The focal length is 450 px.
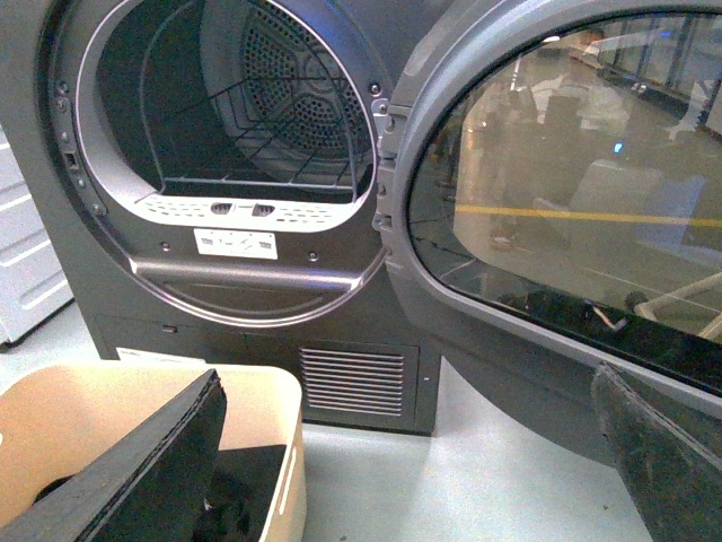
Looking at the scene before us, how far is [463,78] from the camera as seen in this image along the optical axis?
0.34 m

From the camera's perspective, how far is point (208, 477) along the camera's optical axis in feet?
0.30

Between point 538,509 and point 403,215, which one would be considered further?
point 538,509

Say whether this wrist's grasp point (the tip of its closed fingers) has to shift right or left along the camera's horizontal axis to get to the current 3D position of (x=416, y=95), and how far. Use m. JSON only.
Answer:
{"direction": "right", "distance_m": 0.040}

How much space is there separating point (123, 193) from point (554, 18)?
1.907 ft

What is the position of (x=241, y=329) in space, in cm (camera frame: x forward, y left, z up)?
(67.8, 18.1, -7.9)

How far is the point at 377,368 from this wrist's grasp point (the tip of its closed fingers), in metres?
0.58

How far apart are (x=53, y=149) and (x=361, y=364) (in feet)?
1.66

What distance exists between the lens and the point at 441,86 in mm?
359

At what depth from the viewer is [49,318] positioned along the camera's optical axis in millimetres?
1010

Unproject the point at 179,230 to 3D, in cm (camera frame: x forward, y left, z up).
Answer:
(63.4, 25.7, 6.5)

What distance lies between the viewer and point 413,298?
482 millimetres

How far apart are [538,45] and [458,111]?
75 mm

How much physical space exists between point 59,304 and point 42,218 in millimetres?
482

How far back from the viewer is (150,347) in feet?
2.43

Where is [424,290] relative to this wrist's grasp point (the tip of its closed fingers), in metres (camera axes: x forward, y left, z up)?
(0.361, -0.056, 0.008)

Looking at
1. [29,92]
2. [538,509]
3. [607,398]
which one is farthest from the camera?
[538,509]

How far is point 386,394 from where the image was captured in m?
0.70

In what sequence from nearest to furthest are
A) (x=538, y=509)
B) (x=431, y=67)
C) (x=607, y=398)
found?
(x=607, y=398) → (x=431, y=67) → (x=538, y=509)

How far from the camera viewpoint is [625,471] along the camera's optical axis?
0.284 ft

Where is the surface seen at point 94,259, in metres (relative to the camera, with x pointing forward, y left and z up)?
(0.660, 0.396, 0.026)

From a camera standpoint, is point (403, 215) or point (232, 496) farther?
point (232, 496)

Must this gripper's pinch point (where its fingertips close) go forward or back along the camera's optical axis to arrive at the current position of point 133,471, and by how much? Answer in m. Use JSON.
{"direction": "back", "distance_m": 0.032}

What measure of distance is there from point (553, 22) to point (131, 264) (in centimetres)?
62.1

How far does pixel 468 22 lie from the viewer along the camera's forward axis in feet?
1.15

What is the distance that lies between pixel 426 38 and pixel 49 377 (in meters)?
0.55
